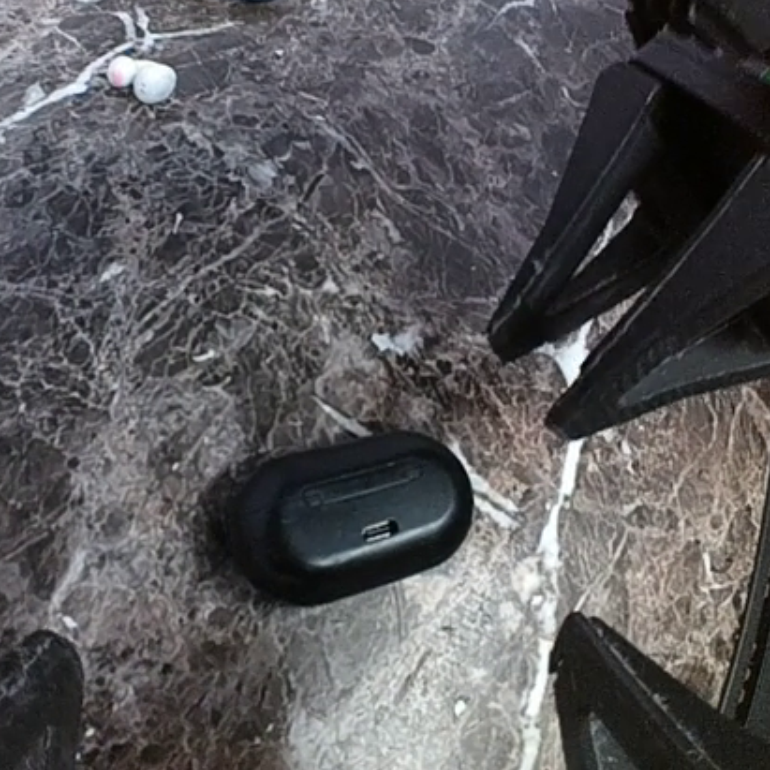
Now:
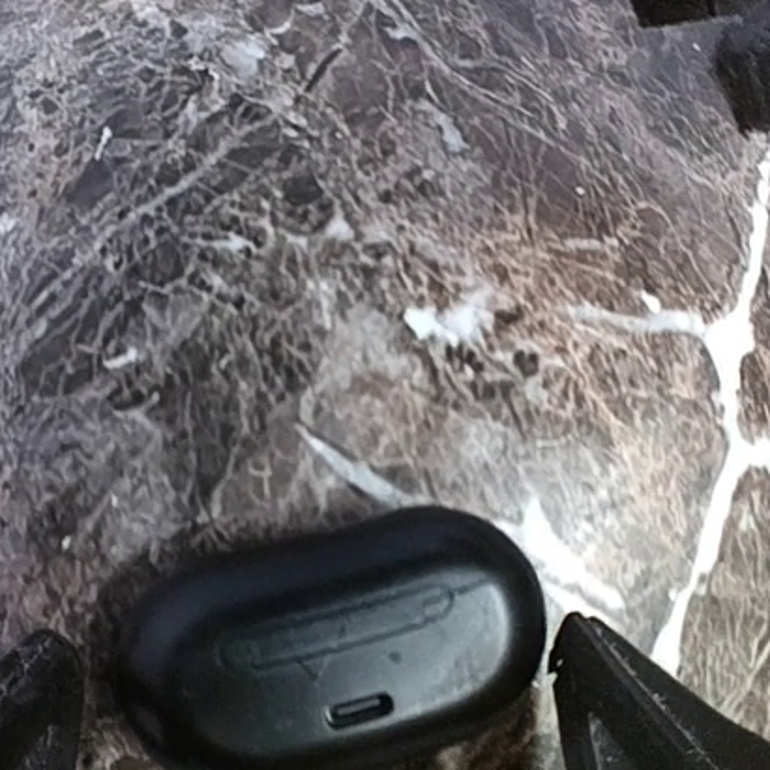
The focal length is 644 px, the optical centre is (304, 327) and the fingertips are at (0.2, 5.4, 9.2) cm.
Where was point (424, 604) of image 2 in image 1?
[408, 471]
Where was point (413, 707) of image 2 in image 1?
[408, 531]
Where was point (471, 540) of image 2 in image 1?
[429, 447]
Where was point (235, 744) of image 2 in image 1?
[313, 551]
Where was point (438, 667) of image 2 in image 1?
[418, 509]
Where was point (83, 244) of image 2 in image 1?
[172, 286]
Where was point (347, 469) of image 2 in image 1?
[345, 422]
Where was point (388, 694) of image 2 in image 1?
[395, 520]
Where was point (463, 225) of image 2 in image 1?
[403, 287]
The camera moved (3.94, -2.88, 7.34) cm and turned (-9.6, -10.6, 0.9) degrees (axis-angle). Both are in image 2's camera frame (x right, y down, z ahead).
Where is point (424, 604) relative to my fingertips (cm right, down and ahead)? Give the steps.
In image 1: (408, 471)
Lens distortion: noticeable, but triangulation still works here
With the camera's turn undone = (408, 471) rotated by (9.6, 10.6, -0.9) degrees = (533, 362)
Disparity in y = 362 - 604 = -242 px
Pixels from centre = 362 - 327 = 35 px
Depth = (focal length · move down - pixels from centre · move ahead) / disparity = (644 · (-2.88) - 35 · 7.34) / (-242) = (-1854.72 - 256.9) / (-242) = -2111.62 / (-242) = 8.7 cm
Right of the camera ≈ 1.8 cm
Down from the camera ≈ 4.0 cm
From the fingertips = (right, down, depth) - fingertips = (1.8, 4.0, 8.7) - (0.2, 5.4, 9.2) = (1.6, -1.4, -0.5) cm
If I closed now, would that point be between the fingertips? maybe
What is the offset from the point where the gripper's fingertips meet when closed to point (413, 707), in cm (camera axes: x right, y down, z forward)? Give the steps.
In image 1: (408, 531)
Lens distortion: too large to triangulate
Estimated depth ≈ 7.8 cm
Right of the camera ≈ 1.5 cm
Down from the camera ≈ 5.3 cm
From the fingertips = (right, down, depth) - fingertips = (1.5, 5.3, 7.8) - (0.2, 5.4, 9.2) = (1.3, -0.1, -1.4) cm
If I closed now, would that point be between the fingertips? yes
